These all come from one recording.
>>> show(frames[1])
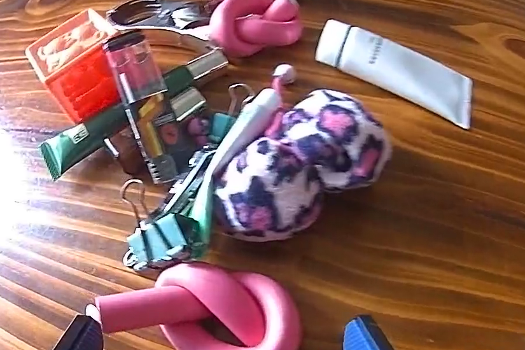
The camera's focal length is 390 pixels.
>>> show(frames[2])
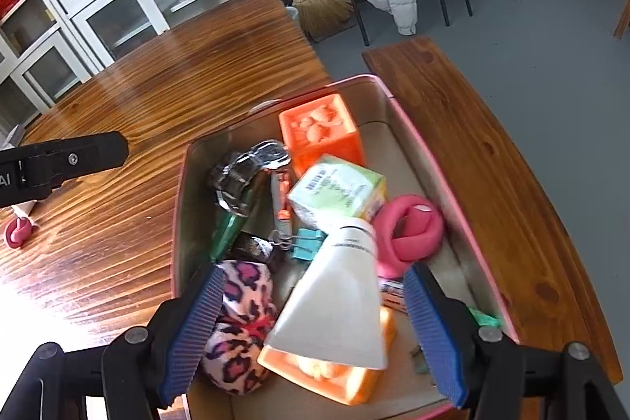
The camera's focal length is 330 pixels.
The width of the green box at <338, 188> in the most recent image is 5.8 centimeters.
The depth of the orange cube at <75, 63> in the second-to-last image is 19.7 centimeters.
